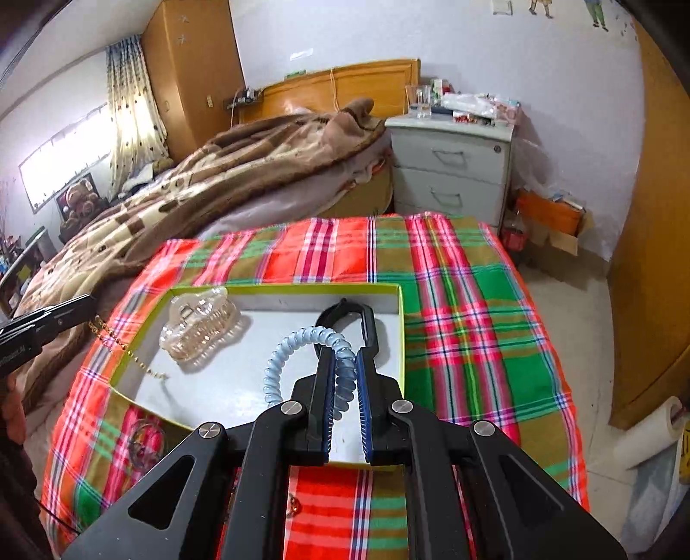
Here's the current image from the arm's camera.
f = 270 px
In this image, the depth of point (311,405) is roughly 80 millimetres.
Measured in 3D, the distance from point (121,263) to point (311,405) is 599 millimetres.
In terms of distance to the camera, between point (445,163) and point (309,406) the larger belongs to point (445,163).
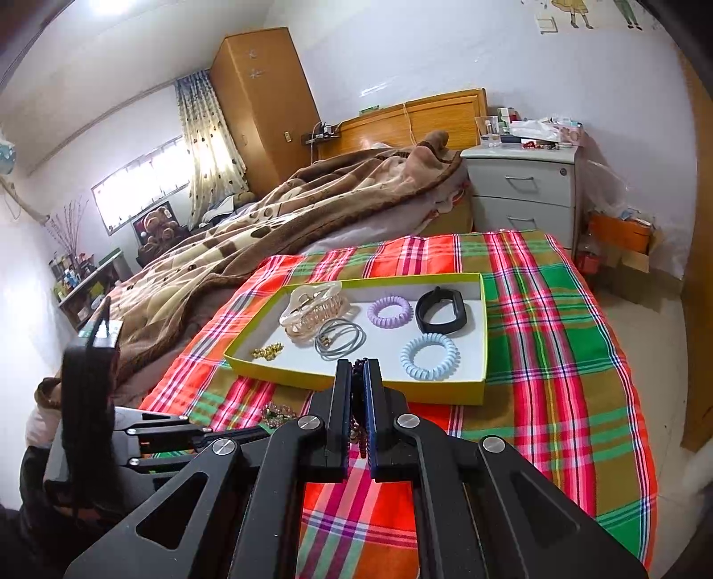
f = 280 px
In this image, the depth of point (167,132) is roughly 1804 millimetres.
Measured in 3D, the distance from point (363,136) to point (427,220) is 1133 millimetres.
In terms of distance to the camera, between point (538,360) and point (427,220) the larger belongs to point (427,220).
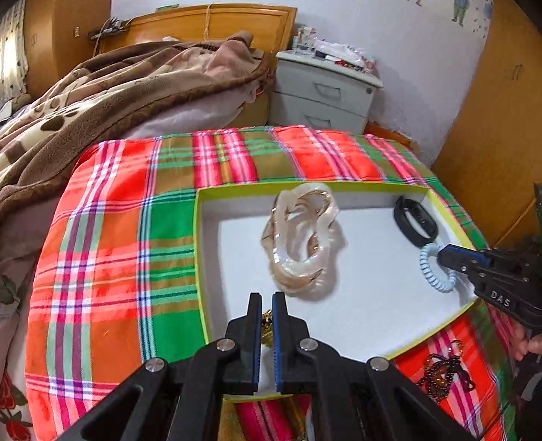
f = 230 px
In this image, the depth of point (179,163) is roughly 240 millimetres.
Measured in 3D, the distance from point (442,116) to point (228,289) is 1499 millimetres.
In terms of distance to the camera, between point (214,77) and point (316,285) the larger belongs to point (214,77).
